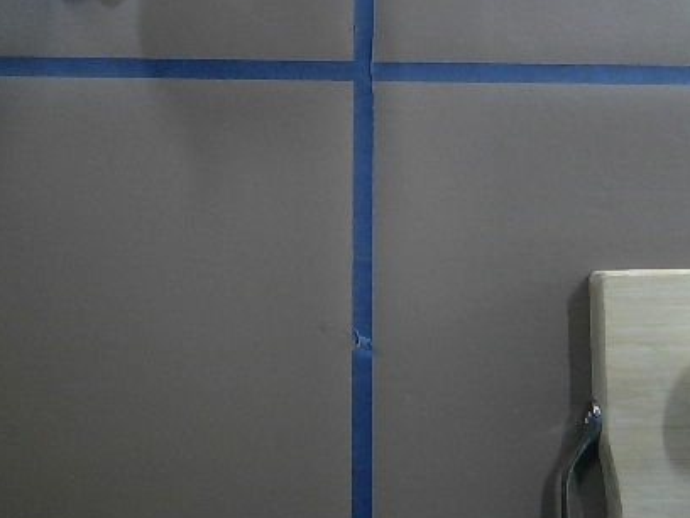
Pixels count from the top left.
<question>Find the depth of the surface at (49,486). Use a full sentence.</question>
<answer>The camera depth at the surface at (49,486) is 14.8 inches.</answer>
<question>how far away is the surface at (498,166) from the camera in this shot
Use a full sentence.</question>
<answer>The range from the camera to the surface at (498,166) is 15.2 inches.</answer>
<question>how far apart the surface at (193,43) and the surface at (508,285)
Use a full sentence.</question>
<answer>The 3D distance between the surface at (193,43) and the surface at (508,285) comes to 7.7 inches.</answer>
